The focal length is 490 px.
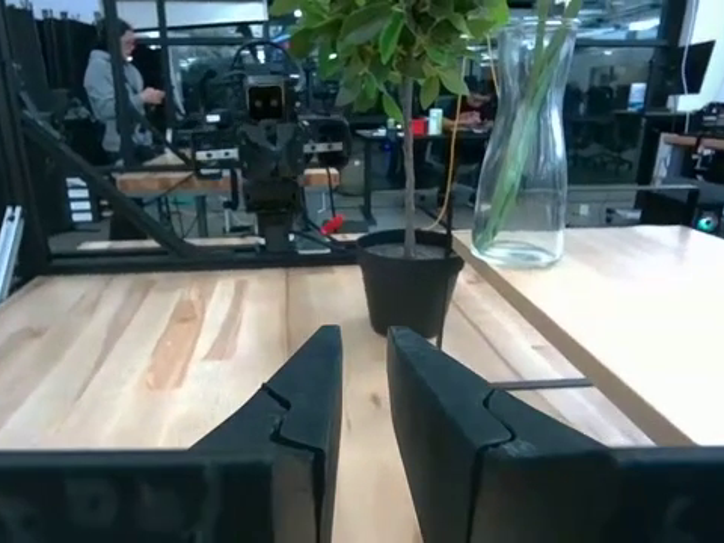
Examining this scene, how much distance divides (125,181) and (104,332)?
1.261 metres

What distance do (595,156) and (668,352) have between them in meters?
4.955

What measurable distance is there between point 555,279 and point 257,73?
49.3cm

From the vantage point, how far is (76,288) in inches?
25.82

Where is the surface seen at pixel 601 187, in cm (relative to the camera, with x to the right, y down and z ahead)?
(210.1, -74.1, 447.2)

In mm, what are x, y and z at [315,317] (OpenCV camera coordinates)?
(-56, 55, 589)

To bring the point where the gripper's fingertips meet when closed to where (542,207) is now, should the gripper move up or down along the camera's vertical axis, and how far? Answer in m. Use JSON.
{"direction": "up", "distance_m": 0.058}

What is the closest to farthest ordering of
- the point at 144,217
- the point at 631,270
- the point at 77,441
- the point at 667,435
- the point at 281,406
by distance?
the point at 281,406
the point at 667,435
the point at 631,270
the point at 77,441
the point at 144,217

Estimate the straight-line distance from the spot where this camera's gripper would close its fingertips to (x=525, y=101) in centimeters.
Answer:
25.0

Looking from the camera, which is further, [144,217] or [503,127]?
[144,217]

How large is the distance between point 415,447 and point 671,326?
0.202 metres

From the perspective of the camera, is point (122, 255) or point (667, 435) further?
point (122, 255)

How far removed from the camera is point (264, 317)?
1.921 ft

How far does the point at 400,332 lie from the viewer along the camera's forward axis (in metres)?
0.102

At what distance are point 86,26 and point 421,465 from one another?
3930 mm

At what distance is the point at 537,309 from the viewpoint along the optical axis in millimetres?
256

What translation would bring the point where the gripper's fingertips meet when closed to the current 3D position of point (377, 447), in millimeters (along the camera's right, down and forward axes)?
(8, 114, 262)

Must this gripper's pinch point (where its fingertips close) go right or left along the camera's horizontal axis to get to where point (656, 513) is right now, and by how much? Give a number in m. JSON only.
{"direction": "right", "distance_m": 0.020}

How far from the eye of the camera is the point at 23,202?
0.661m

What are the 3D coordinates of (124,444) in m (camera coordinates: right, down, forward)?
(-0.182, 0.133, 0.364)

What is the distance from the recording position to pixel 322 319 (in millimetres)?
584

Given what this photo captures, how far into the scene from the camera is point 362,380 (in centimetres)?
46.0

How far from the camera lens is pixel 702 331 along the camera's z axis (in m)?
0.233

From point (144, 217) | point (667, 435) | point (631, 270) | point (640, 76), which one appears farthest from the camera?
point (640, 76)

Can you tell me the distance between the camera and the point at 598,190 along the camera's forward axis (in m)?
4.476
